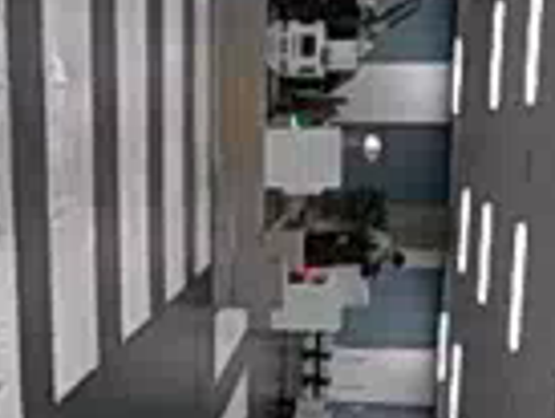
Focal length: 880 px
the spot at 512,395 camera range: 8.53 m
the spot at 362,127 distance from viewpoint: 12.77 m
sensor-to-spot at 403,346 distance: 12.78 m
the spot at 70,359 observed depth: 3.38 m
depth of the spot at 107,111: 3.86 m
